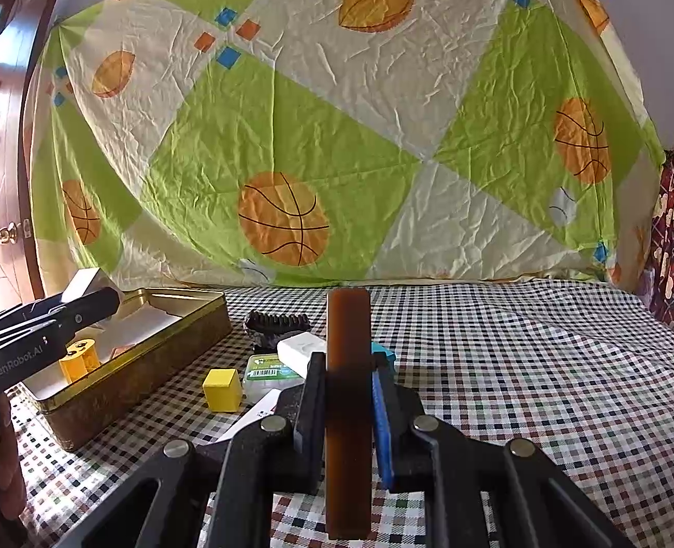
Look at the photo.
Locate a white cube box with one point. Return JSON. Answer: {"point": [83, 283]}
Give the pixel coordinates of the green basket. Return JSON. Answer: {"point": null}
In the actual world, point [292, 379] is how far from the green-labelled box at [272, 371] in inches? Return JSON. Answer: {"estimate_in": 0.9}
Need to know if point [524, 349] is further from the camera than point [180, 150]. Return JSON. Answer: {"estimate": false}
